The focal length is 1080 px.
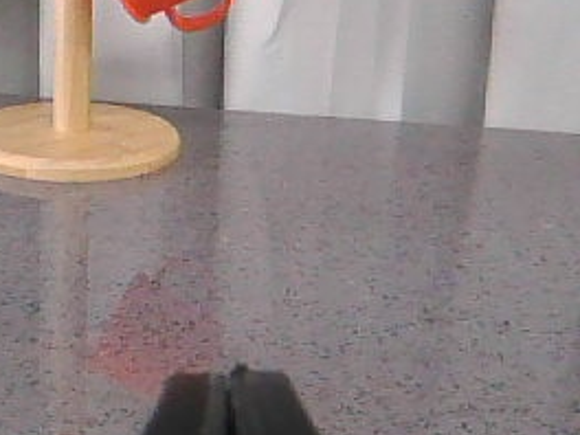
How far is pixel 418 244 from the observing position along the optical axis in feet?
1.80

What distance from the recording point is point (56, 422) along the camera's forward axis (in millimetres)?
372

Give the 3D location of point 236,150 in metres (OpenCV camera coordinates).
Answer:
(-0.034, -0.042, 0.674)

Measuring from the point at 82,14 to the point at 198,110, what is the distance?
14.7 centimetres

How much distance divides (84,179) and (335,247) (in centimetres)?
15.6

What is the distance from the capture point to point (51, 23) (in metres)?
0.75

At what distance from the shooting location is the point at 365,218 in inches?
22.87

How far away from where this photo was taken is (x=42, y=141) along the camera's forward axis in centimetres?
63.2

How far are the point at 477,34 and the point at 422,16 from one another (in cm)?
4.7

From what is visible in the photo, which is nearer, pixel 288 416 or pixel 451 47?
pixel 288 416

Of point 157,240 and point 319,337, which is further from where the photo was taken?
point 157,240

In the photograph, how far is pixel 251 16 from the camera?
0.74 metres

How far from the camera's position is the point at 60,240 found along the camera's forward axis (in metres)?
0.52

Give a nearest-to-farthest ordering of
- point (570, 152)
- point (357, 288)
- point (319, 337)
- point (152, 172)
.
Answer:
point (319, 337), point (357, 288), point (152, 172), point (570, 152)

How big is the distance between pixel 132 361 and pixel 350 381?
8.4 centimetres

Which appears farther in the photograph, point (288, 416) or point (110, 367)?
point (110, 367)

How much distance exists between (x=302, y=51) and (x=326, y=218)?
0.21m

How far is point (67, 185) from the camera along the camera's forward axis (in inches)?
23.30

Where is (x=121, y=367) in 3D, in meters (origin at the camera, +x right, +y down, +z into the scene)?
(-0.064, 0.057, 0.410)

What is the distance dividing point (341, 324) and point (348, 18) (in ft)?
1.07

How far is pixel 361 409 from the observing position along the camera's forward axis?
39.6 cm

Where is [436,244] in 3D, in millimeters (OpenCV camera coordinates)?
(73, 14, 552)

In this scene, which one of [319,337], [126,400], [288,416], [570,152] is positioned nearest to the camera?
[288,416]
